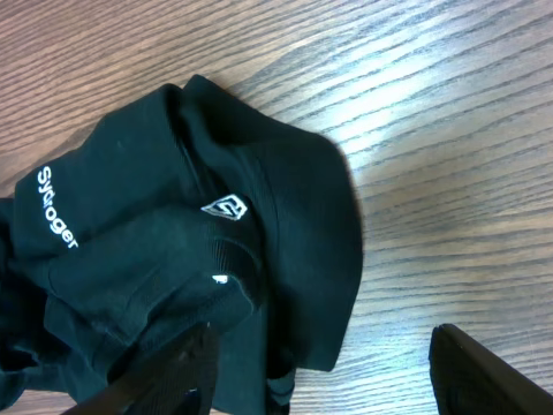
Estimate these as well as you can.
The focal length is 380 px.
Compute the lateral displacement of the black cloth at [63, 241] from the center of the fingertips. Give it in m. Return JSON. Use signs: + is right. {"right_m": -0.167}
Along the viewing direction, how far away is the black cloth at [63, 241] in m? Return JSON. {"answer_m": 0.238}
